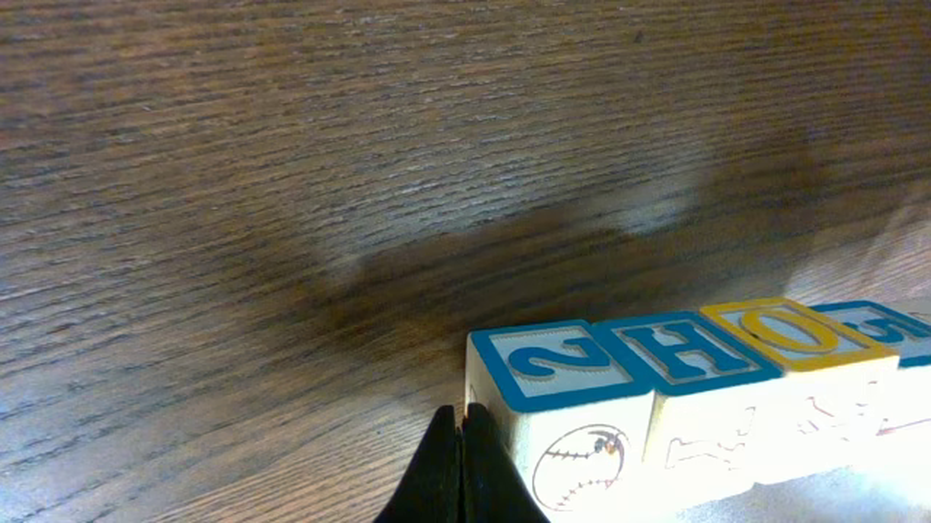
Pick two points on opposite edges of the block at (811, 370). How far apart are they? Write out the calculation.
Real size ≈ 4.1 cm
Edge pixels: (789, 301), (843, 465)
Apparent size = √((843 - 789)² + (465 - 301)²) = 173 px
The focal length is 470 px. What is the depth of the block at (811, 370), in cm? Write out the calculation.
Distance from the camera = focal length × real size / apparent size = 470 × 4.1 / 173 = 11.1 cm
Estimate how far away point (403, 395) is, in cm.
10.6
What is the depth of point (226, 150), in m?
0.075
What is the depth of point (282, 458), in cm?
9.7
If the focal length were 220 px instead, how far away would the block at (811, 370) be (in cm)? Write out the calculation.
Distance from the camera = focal length × real size / apparent size = 220 × 4.1 / 173 = 5.2 cm
